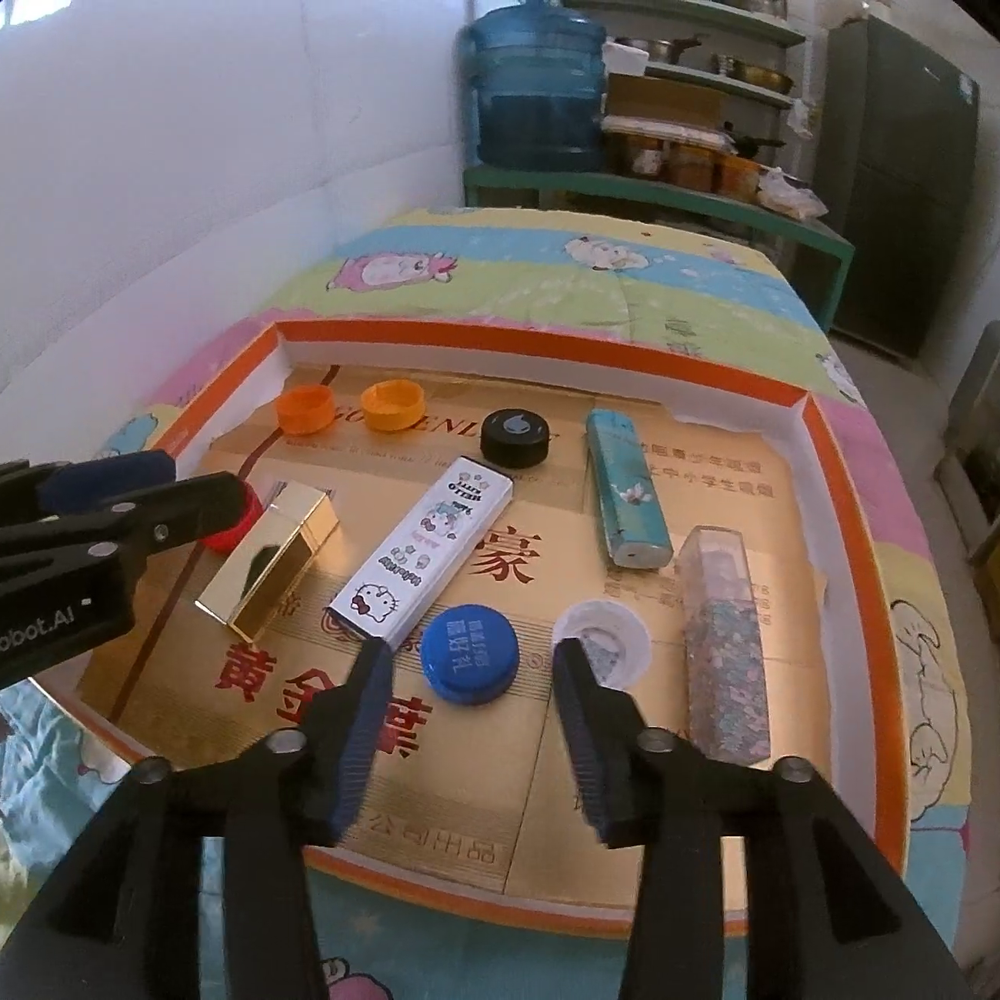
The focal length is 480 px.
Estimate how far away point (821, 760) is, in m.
0.11
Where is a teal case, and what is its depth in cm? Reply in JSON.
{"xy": [619, 486], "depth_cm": 17.4}
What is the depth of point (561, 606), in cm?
15.5
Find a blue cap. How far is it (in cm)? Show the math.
Pixel: (471, 653)
Opposite edges: (461, 606), (479, 705)
Span in pixels = sqrt((479 - 461)**2 + (705 - 606)**2) = 101 px
Physical span ~ 3.0 cm
Depth = focal length * physical span / span in pixels = 480 * 3.0 / 101 = 14.3 cm
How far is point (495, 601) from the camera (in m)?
0.16
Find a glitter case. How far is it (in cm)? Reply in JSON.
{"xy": [724, 638], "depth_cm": 12.6}
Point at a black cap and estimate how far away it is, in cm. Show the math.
Pixel: (518, 436)
Opposite edges: (479, 440), (550, 440)
Span in pixels = 550 - 479 = 71 px
Physical span ~ 3.0 cm
Depth = focal length * physical span / span in pixels = 480 * 3.0 / 71 = 20.3 cm
